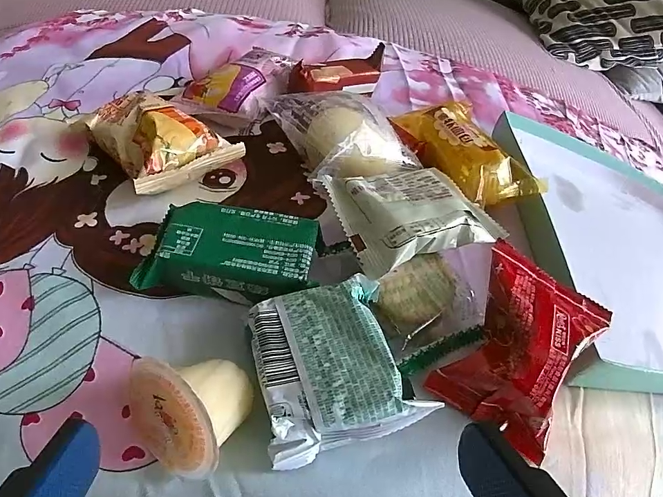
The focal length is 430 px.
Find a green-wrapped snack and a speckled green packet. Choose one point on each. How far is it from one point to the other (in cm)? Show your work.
Green-wrapped snack: at (211, 248), depth ≈ 18.3 cm
Speckled green packet: at (330, 379), depth ≈ 15.1 cm
Offset across the image ≈ 7.0 cm
Depth offset = 18.3 − 15.1 = 3.2 cm
Distance = √(offset across the image² + depth offset²) = √(7.0² + 3.2²) = 7.7 cm
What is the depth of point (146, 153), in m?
0.205
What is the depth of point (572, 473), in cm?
15.8
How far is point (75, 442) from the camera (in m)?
0.094
